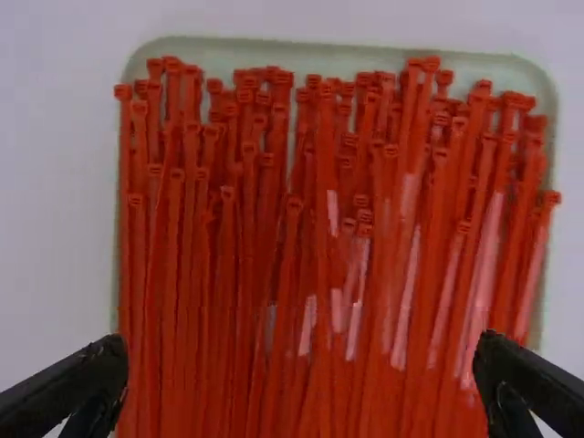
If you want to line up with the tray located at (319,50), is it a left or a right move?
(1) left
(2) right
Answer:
(2)
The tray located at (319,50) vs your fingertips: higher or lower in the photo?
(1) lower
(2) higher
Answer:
(2)
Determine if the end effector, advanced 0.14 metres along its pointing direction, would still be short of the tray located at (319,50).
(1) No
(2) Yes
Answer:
(2)
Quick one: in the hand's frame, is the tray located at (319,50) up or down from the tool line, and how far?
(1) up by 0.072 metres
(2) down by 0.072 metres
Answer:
(1)
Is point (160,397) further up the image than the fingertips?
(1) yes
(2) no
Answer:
(2)
